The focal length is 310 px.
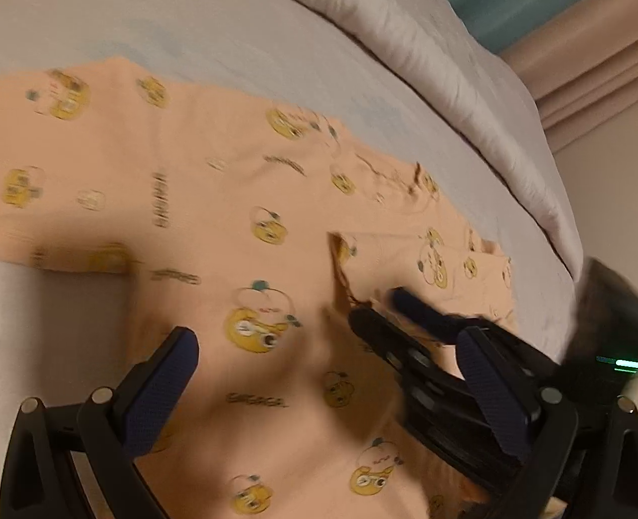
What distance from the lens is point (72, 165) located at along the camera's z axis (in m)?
0.124

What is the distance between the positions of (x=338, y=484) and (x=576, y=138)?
173.9 centimetres

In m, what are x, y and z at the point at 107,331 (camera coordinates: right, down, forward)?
(-0.100, 0.035, 0.118)

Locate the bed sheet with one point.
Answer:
[80, 15]

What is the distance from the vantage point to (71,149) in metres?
0.125

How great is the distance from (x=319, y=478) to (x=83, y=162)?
0.729 feet

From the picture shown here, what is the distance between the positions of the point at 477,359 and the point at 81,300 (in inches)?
6.59

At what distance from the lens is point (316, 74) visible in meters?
0.276

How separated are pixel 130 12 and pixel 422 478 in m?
0.453

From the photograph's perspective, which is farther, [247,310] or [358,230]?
[358,230]

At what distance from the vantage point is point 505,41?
0.835 m

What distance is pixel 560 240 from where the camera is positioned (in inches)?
24.40

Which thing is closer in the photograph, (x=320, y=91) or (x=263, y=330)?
(x=263, y=330)

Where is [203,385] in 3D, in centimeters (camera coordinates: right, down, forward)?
(-5.7, 6.2, 13.5)

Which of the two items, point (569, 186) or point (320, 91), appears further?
point (569, 186)

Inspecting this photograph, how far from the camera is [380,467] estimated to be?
0.172 m

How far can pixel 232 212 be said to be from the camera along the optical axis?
0.176 meters

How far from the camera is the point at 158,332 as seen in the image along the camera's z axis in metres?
0.131
